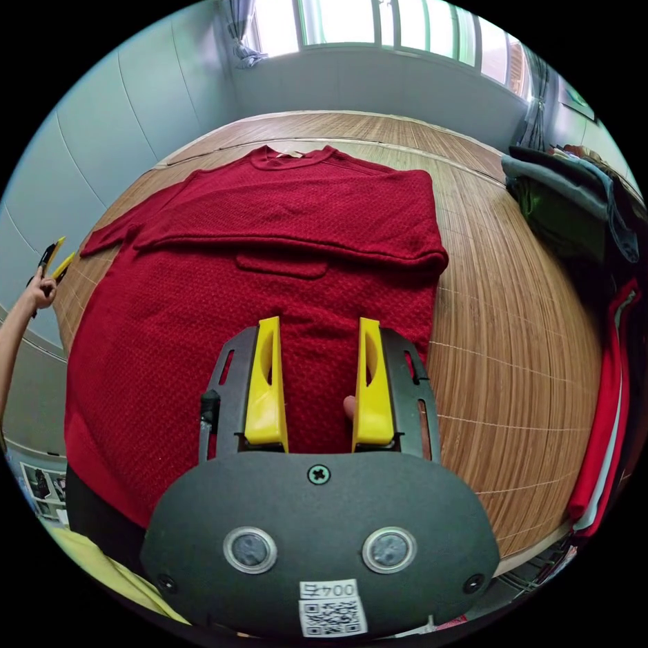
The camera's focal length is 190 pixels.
(1) Say how much deeper the surface at (x=385, y=299) sits than the surface at (x=320, y=435).
Solution: About 2.0 inches.
(2) how far apart the surface at (x=320, y=435) and the surface at (x=201, y=308)
Solution: 7.8 inches or so.
(3) What's the camera depth reading for the surface at (x=230, y=230)?
Solution: Somewhere near 9.8 inches.
(4) Would you say the surface at (x=370, y=266) sits under 5 inches away from the camera?
Solution: No
(5) If you stretched a string from the surface at (x=370, y=266) straight to the surface at (x=306, y=257), how long would it be?
Solution: I'd say 3.1 inches.
